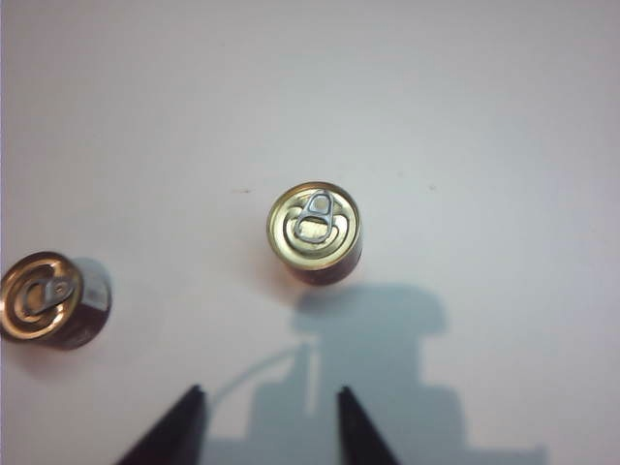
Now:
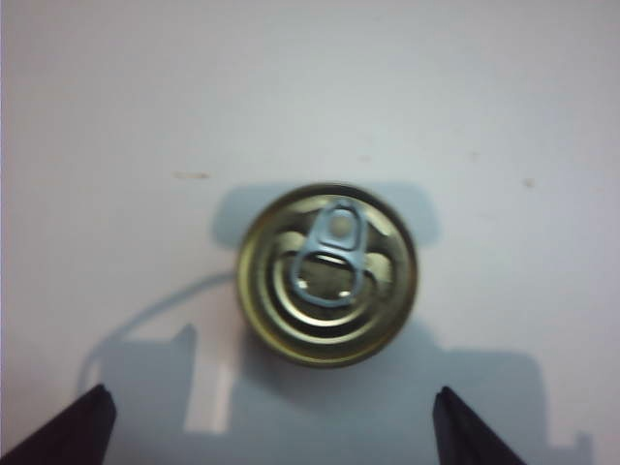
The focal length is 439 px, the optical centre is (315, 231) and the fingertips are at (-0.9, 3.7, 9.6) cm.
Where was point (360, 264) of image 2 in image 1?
[331, 221]
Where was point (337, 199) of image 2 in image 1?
[319, 190]
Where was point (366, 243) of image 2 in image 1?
[334, 210]
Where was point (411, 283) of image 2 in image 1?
[356, 228]
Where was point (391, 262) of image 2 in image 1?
[347, 219]
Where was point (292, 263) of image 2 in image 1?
[296, 222]
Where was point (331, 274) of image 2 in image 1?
[316, 227]
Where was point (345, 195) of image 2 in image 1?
[322, 188]
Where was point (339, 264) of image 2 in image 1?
[320, 221]
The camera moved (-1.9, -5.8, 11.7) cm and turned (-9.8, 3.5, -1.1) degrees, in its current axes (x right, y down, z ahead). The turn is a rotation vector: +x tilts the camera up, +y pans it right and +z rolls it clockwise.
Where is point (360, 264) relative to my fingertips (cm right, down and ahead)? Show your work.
Match in image 1: (331, 221)
Lens distortion: small
Without the rotation = (331, 221) rotated by (9.8, -3.5, 1.1) degrees = (305, 145)
Parallax in y = 145 - 264 = -119 px
Pixels from centre = 145 - 231 = -86 px
Depth = (focal length * move down - pixels from centre * move ahead) / parallax = (439 * (-5.8) - (-86) * 11.7) / (-119) = (-2546.2 - (-1006.2)) / (-119) = -1540 / (-119) = 12.9 cm
Right of the camera = (x - centre x) * depth / focal length = (360 - 315) * 12.9 / 439 = 1.3 cm
Down from the camera = (y - centre y) * depth / focal length = (264 - 231) * 12.9 / 439 = 1.0 cm
From the fingertips = (right, down, depth) - fingertips = (1.3, 1.0, 12.9) - (-0.9, 3.7, 9.6) = (2.2, -2.7, 3.3) cm
Between the fingers? no
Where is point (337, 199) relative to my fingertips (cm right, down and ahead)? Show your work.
Match in image 1: (319, 190)
Lens distortion: small
Without the rotation = (319, 190) rotated by (9.8, -3.5, 1.1) degrees = (293, 112)
Parallax in y = 112 - 199 = -87 px
Pixels from centre = 112 - 231 = -119 px
Depth = (focal length * move down - pixels from centre * move ahead) / parallax = (439 * (-5.8) - (-119) * 11.7) / (-87) = (-2546.2 - (-1392.3)) / (-87) = -1153.9 / (-87) = 13.3 cm
Right of the camera = (x - centre x) * depth / focal length = (337 - 315) * 13.3 / 439 = 0.7 cm
Down from the camera = (y - centre y) * depth / focal length = (199 - 231) * 13.3 / 439 = -1.0 cm
From the fingertips = (right, down, depth) - fingertips = (0.7, -1.0, 13.3) - (-0.9, 3.7, 9.6) = (1.6, -4.7, 3.7) cm
Between the fingers? no
